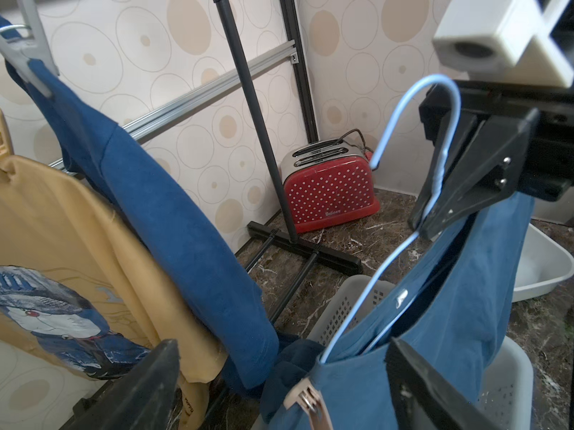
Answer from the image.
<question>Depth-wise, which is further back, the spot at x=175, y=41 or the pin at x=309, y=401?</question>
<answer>the spot at x=175, y=41</answer>
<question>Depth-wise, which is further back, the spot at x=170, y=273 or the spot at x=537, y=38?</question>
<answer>the spot at x=170, y=273</answer>
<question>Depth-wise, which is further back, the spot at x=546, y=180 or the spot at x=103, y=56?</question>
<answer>the spot at x=103, y=56</answer>
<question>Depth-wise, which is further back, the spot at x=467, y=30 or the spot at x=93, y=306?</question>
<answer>the spot at x=93, y=306</answer>
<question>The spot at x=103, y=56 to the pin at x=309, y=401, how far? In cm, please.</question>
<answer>60 cm</answer>
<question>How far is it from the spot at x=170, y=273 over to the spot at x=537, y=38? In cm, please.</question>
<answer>24 cm</answer>
